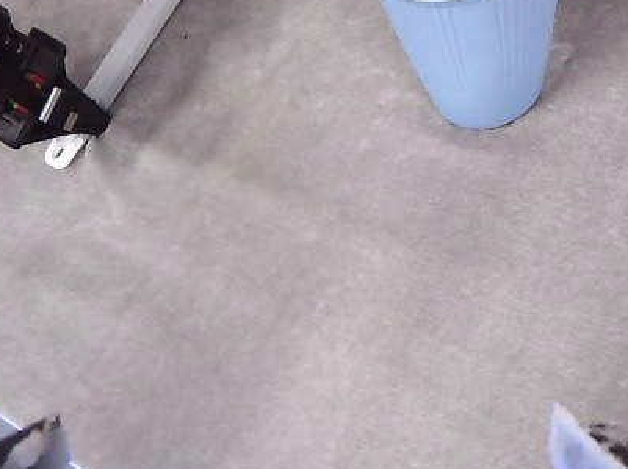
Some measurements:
[request] In which direction and by how much should the end effector translate sideways to align with the cup seen at 461,21 in mm? A rough figure will do.
[reply] Right 55 mm.
[request] how much up/down does the arm need to go, in the gripper's own frame, to face the cup seen at 461,21 straight on
Measure in mm. A rough figure will do.
[reply] Up 74 mm.
[request] In the approach direction, what's the distance between the fingertips and the cup seen at 461,21 in mm? A rough figure will do.
[reply] 173 mm.
